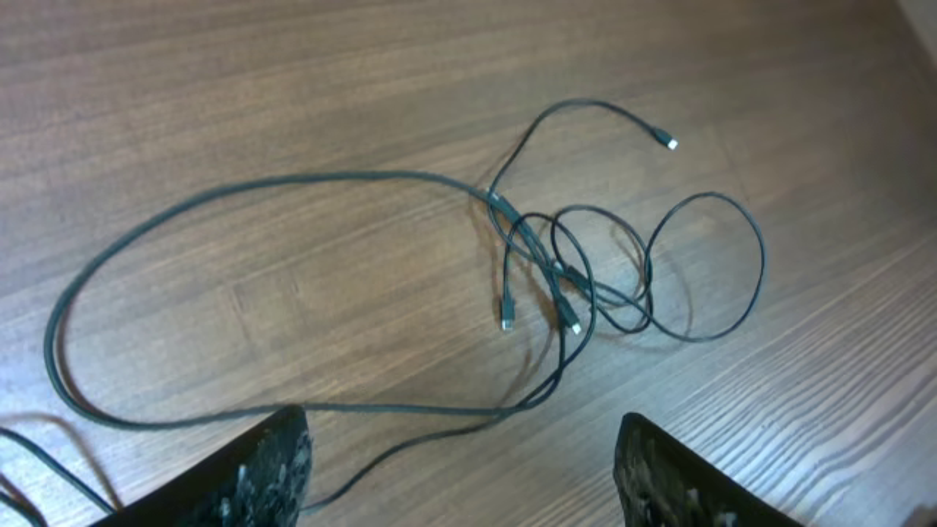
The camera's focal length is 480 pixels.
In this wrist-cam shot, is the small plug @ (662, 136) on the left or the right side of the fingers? right
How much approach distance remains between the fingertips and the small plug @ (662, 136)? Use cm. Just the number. 40.1
